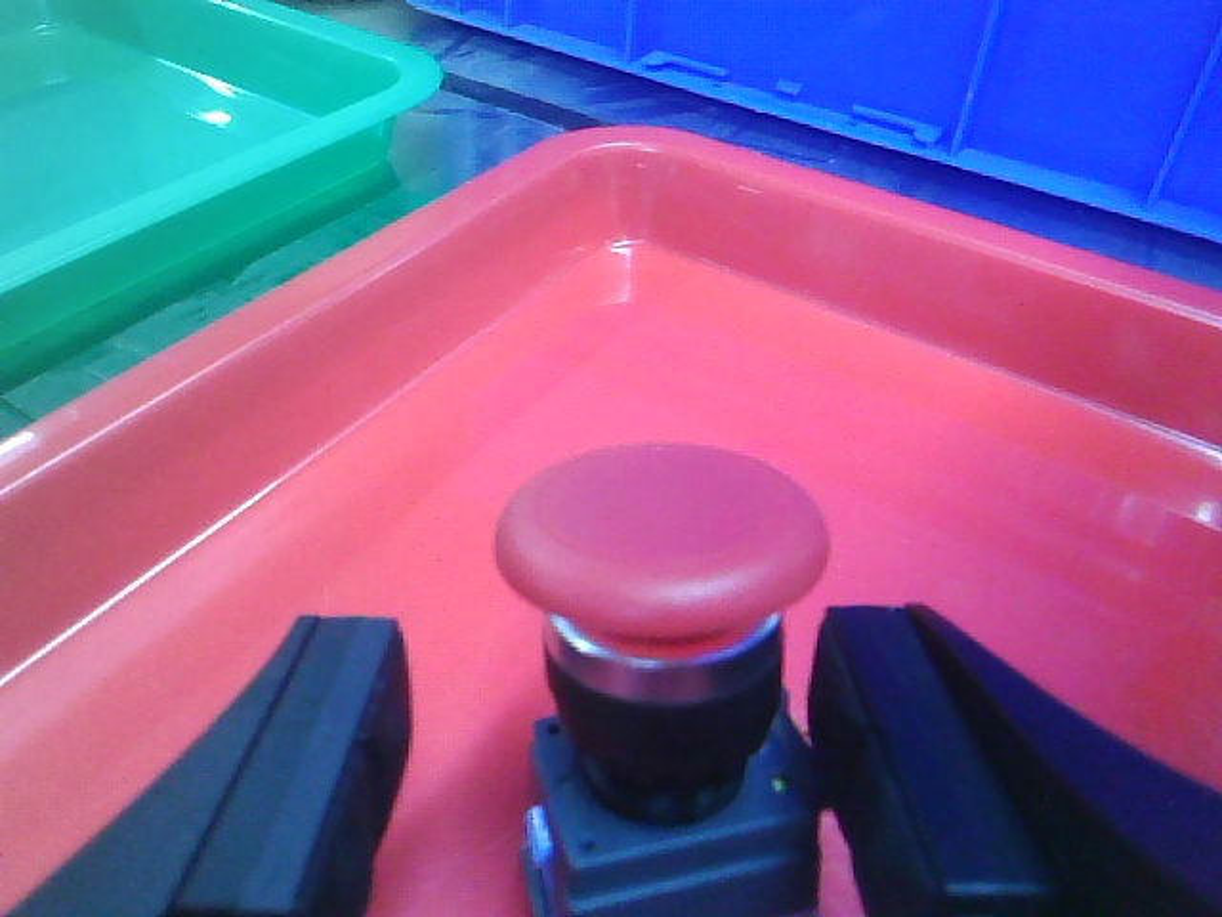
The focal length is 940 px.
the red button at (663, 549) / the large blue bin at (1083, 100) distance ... 10.7 inches.
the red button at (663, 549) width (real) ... 1.4 inches.
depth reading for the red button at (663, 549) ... 3.8 inches.
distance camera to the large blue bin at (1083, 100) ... 11.7 inches.
